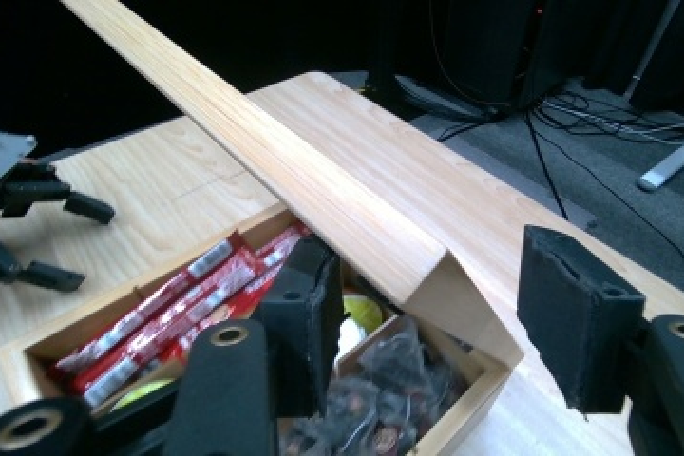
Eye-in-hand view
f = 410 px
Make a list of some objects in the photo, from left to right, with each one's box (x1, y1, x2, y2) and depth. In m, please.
- wooden box: [0, 205, 517, 454], 0.249 m
- red snack packet: [49, 234, 245, 378], 0.316 m
- red snack packet: [70, 247, 264, 407], 0.271 m

